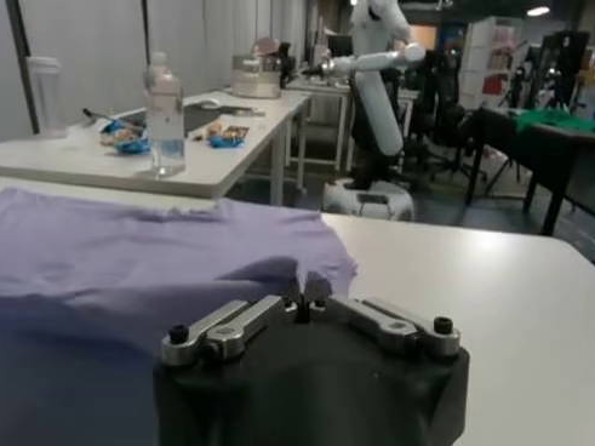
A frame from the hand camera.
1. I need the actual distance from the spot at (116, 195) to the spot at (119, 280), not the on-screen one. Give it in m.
around 0.29 m
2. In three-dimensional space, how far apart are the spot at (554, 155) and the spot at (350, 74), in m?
around 1.11 m
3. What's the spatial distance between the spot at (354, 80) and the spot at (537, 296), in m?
around 1.92 m
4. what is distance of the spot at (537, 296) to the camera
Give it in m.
around 0.47 m
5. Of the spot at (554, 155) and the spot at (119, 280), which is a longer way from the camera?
the spot at (554, 155)
